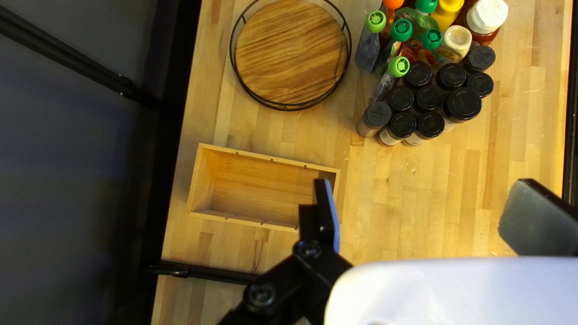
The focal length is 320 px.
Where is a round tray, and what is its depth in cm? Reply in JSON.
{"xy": [290, 45], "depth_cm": 64.2}
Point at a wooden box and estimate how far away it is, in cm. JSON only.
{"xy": [251, 186], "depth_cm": 63.9}
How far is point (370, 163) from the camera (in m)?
0.634
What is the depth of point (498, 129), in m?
0.624
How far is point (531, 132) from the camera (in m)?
0.619
